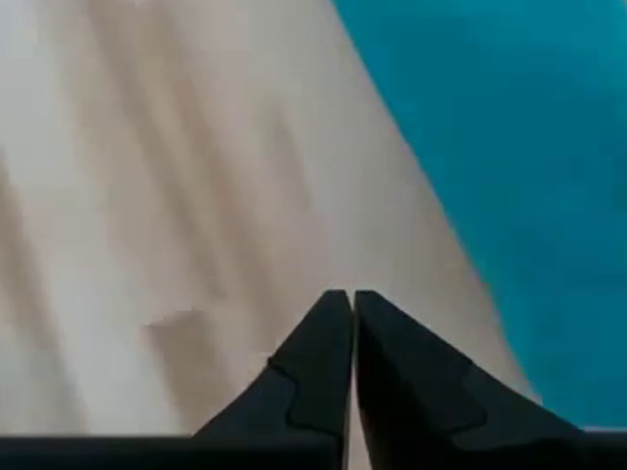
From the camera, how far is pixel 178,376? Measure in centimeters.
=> The range from the camera to pixel 178,376 is 23.3 centimeters.
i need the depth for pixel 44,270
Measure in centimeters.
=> The z-distance from the camera to pixel 44,270 is 25.0 centimeters.
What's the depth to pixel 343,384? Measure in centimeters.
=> From the lens, pixel 343,384 is about 6.9 centimeters away.
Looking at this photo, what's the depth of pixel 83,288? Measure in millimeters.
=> The camera is separated from pixel 83,288 by 244 millimeters.
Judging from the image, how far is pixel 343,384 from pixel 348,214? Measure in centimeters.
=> From pixel 343,384 to pixel 348,214 it is 14.4 centimeters.
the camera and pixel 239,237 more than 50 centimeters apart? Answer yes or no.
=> No.
